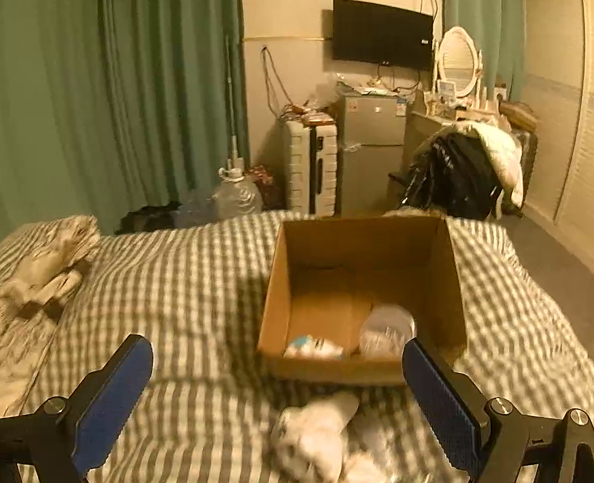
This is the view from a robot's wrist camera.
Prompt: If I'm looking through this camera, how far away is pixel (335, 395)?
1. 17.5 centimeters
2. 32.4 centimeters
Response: 2

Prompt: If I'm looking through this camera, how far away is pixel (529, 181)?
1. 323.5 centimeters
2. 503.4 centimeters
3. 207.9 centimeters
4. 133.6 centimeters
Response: 3

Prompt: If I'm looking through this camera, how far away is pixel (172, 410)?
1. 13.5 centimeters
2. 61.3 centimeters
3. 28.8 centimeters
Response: 3

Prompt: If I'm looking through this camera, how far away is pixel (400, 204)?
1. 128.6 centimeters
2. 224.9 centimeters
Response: 1

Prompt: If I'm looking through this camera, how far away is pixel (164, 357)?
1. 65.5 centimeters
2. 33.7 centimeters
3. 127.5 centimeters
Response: 2

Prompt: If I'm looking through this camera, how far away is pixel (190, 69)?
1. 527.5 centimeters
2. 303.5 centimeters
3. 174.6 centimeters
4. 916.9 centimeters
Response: 3

